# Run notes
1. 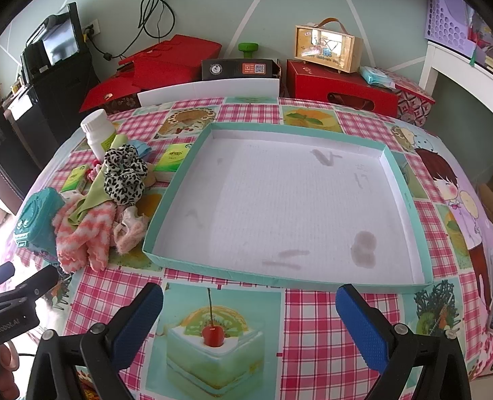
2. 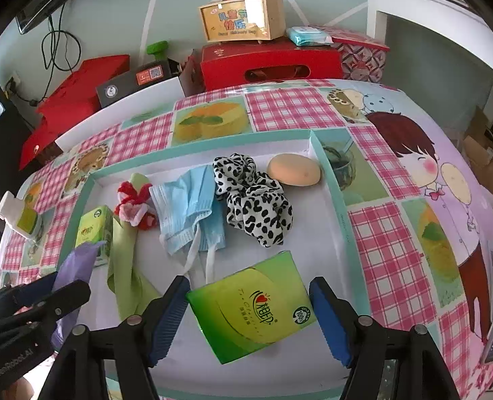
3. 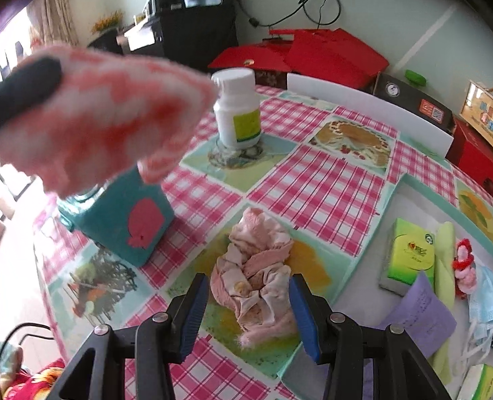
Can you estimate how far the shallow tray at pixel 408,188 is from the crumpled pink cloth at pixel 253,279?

About 193mm.

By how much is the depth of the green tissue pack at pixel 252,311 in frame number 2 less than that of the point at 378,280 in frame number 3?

37mm.

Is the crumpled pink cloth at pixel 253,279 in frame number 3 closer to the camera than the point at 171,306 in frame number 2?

No.

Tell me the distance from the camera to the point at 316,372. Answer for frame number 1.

About 118mm.

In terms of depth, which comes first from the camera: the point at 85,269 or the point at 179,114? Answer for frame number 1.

The point at 85,269.

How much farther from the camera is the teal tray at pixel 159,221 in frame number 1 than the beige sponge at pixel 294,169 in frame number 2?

27mm.

